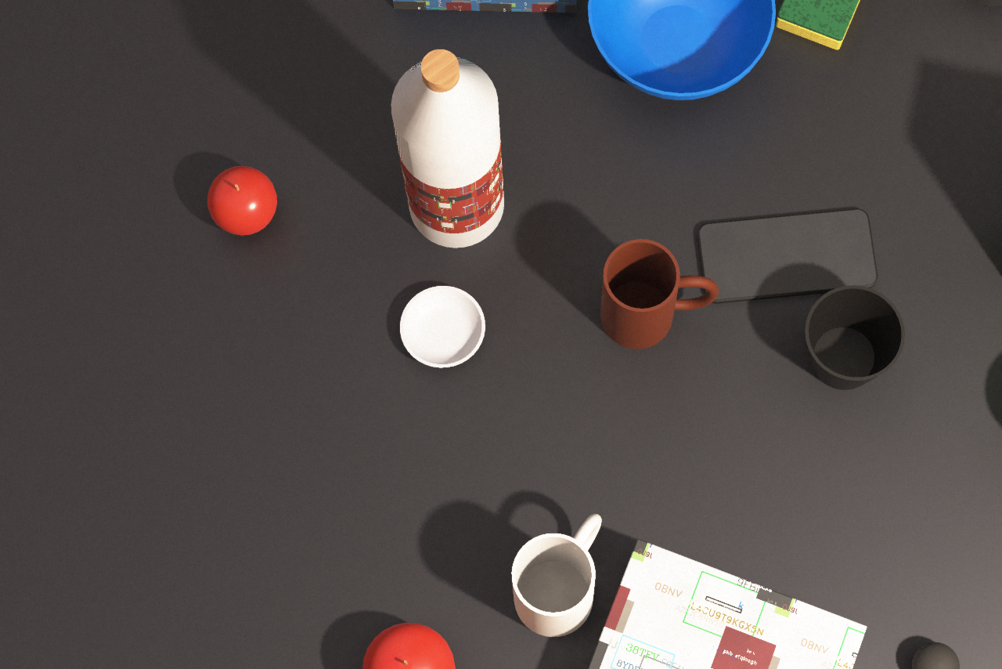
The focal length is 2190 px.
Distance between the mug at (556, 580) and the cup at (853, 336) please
approx. 0.3 m

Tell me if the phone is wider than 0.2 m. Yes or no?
no

